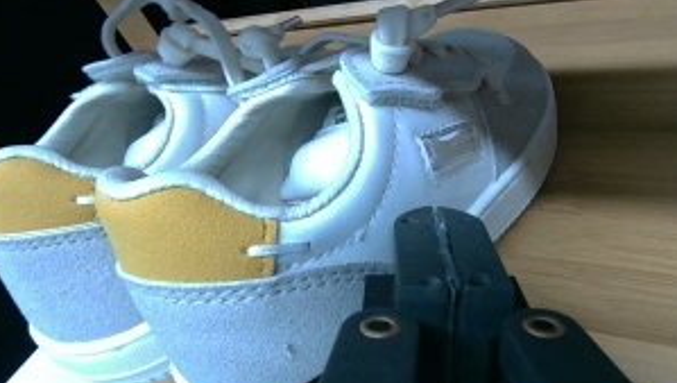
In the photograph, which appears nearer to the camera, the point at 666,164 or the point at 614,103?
the point at 666,164

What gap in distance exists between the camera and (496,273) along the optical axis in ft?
0.25

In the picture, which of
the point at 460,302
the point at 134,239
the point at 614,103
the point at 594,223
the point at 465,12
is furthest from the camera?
the point at 465,12

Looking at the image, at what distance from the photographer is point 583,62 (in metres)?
0.20

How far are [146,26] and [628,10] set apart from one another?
0.32 meters

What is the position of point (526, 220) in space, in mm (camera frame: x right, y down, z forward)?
(59, 9, 148)

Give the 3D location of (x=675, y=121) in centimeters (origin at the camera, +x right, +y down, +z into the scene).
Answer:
(11.4, -2.4, 15.6)

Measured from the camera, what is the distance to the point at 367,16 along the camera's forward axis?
307 millimetres

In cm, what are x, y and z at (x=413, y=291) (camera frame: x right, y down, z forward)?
(1.2, 1.5, 7.5)

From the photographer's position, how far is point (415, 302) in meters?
0.07

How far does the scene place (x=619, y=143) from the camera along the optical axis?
0.521 feet

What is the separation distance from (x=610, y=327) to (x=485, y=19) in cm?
19.0

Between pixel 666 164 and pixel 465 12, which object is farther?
pixel 465 12

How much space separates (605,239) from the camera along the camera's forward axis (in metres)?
0.13

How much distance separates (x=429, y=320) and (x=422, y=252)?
14 millimetres

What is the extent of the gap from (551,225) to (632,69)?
0.09 meters

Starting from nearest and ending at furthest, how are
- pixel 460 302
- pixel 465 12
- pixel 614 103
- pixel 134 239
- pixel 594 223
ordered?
pixel 460 302 < pixel 134 239 < pixel 594 223 < pixel 614 103 < pixel 465 12

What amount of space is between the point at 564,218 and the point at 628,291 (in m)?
0.03

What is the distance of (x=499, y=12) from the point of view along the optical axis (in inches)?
10.07

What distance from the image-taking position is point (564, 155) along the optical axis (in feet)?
0.54

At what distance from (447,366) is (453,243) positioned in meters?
0.02

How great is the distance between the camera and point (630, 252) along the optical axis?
12.6 centimetres
